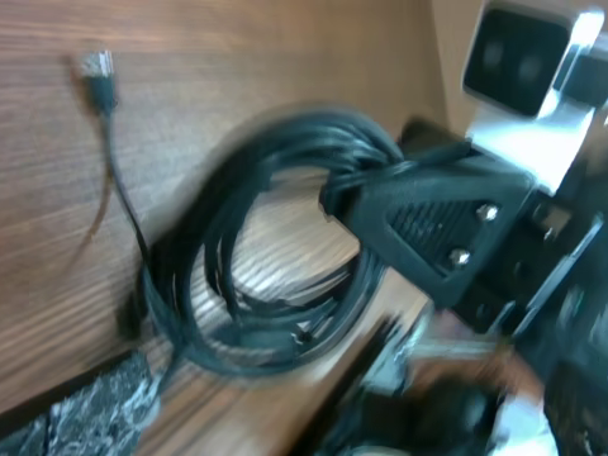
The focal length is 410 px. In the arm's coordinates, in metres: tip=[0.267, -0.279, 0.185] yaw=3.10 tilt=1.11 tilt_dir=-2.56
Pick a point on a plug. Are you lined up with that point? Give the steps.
Plug: at (95, 62)
Spot straight below the gripper: (3, 315)
Gap right in the picture ≈ 0.032 m
Gap up in the picture ≈ 0.142 m
Picture right, in the arm's axes = (cos(yaw), sin(yaw)) = (cos(3.10), sin(3.10)) = (-0.999, 0.042)
Picture up, in the arm's axes = (-sin(yaw), cos(yaw)) = (-0.042, -0.999)
Move = gap right × picture right + gap up × picture up = 0.032 × (-0.999, 0.042) + 0.142 × (-0.042, -0.999) = (-0.038, -0.141) m
Target = tip + move = (0.267, -0.279) + (-0.038, -0.141) = (0.229, -0.420) m
Length of the move = √((-0.038)² + (-0.141)²) = 0.146 m
Lined up (within 0.02 m)? 0.146 ≥ 0.02, so no
